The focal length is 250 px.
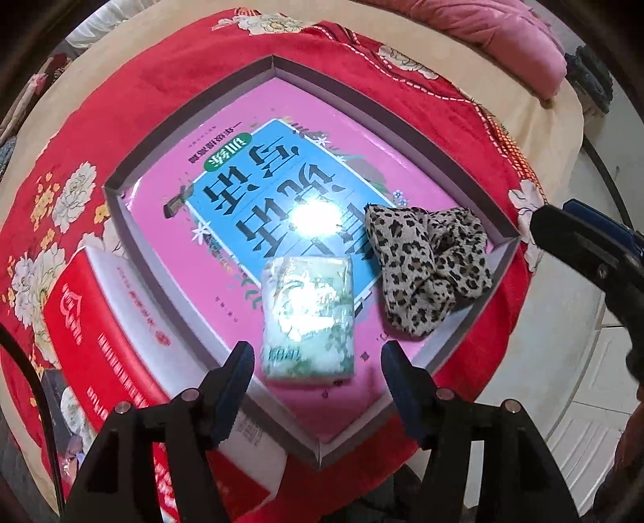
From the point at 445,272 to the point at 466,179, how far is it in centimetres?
8.2

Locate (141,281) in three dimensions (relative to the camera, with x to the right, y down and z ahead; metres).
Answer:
(-0.126, 0.000, 0.142)

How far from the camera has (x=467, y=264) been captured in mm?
141

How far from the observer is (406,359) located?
95mm

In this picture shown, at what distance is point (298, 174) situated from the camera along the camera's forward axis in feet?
0.599

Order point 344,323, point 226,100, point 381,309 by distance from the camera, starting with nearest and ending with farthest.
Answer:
point 344,323, point 381,309, point 226,100

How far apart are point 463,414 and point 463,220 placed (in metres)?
0.152

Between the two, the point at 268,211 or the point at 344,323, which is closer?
the point at 344,323

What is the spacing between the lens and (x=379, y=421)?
132 millimetres

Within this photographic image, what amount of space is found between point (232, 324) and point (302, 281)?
6.3 centimetres

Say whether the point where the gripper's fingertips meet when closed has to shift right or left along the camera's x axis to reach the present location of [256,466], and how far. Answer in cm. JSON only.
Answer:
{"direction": "left", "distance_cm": 3.0}

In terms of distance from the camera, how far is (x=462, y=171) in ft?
0.504

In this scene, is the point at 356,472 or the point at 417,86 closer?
the point at 356,472

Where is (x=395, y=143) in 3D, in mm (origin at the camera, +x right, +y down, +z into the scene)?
(66, -120, 184)

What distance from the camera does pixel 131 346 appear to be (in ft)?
0.300

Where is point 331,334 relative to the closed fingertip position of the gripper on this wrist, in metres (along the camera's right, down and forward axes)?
(0.007, -0.004, 0.007)

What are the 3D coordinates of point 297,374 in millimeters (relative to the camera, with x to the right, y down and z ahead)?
(-12, 53, 133)

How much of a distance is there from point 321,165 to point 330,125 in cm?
4.9

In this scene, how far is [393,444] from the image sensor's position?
0.509 ft

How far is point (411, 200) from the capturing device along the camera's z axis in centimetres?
18.0

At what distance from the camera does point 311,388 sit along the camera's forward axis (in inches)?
6.23

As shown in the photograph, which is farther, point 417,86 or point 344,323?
point 417,86

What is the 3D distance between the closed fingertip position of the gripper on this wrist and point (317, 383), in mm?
45

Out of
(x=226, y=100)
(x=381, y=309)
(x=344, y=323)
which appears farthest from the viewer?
(x=226, y=100)

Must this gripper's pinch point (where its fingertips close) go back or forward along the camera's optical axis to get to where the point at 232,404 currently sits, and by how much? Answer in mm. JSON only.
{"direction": "back", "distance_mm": 50}

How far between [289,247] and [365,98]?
146 millimetres

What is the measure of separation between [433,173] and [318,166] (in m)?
0.097
